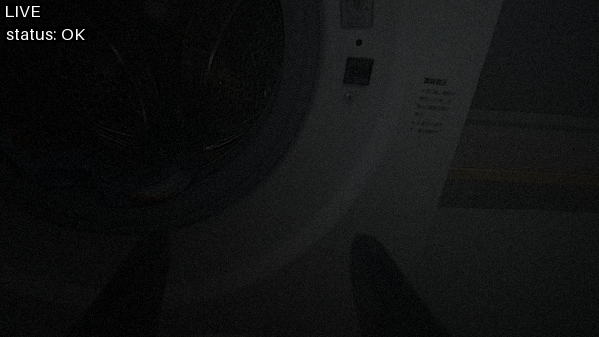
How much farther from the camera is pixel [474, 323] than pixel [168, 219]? Looks like 16.0 in.
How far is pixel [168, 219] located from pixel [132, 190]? Approximately 1.9 in.
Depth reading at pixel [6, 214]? The camera is 15.4 in from pixel [6, 214].
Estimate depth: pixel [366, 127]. That's 15.6 in.
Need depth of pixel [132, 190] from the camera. Somewhere near 16.9 in.
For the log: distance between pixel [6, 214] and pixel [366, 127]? That's roughly 13.0 in.
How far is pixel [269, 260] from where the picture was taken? About 17.3 in from the camera.
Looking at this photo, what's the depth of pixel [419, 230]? It's 17.1 in away.
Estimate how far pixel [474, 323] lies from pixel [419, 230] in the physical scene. About 19.3 in, straight-line.
